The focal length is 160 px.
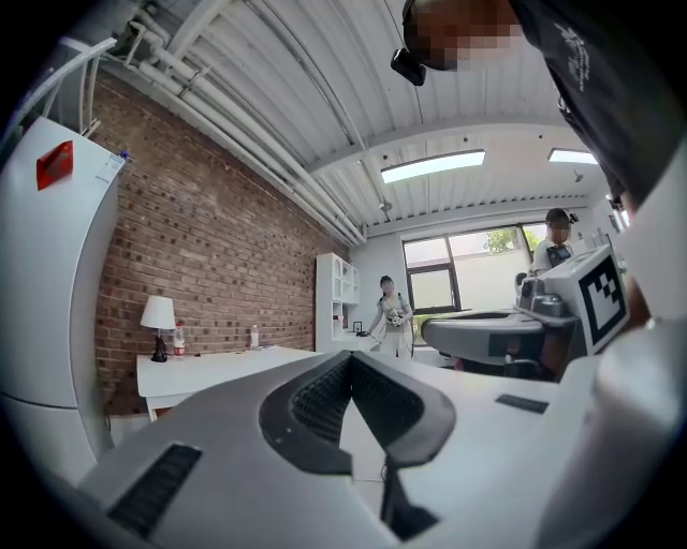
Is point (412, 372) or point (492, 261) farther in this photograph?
point (492, 261)

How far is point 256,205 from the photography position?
1465 mm

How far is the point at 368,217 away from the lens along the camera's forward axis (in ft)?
9.989

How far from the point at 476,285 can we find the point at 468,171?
194.0 cm

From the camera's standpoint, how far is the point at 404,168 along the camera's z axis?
4.714 ft

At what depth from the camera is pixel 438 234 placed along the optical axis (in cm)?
291.7

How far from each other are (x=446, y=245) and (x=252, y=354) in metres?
3.459

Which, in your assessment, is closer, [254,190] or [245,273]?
[245,273]

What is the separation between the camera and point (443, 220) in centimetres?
260.4

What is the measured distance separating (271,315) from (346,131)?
2100 millimetres

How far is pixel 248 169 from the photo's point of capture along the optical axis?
4.536ft

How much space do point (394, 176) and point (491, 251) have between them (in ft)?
8.151

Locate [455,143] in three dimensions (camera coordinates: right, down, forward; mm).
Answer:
(1302, -1528, 1365)

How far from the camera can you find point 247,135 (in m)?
1.103

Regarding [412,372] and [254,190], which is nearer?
[412,372]

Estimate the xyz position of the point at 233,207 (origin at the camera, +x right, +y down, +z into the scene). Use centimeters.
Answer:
(-99.5, -59.1, 123.1)

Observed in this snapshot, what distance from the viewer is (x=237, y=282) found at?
4.016 feet

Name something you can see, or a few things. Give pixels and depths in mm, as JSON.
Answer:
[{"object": "desk", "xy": [214, 362], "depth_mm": 745}]
